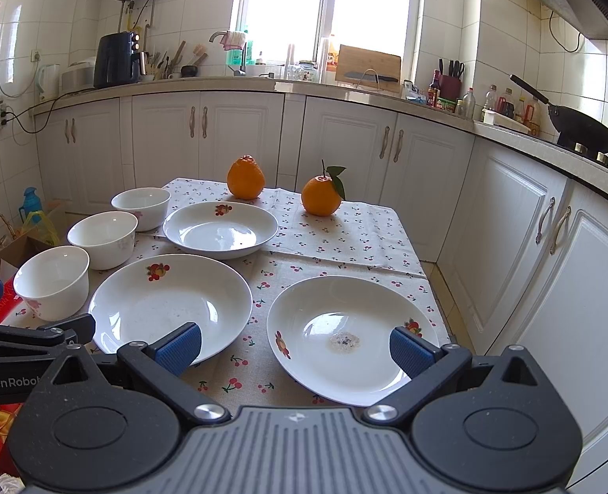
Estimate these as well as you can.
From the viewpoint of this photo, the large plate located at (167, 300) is 12.5 inches away.
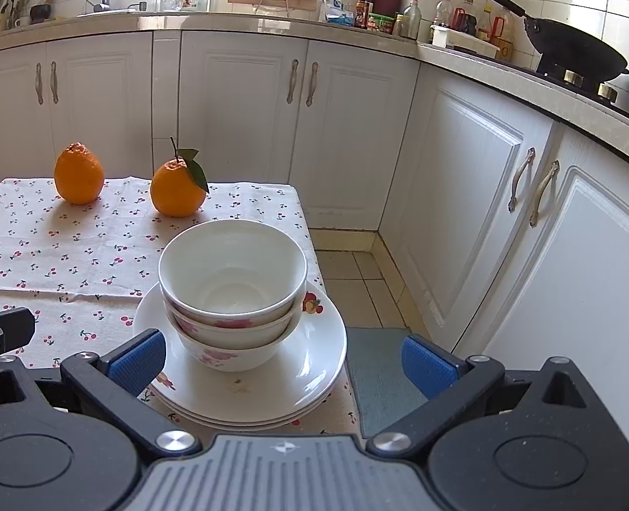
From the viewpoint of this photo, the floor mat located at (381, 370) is 40.2 inches away.
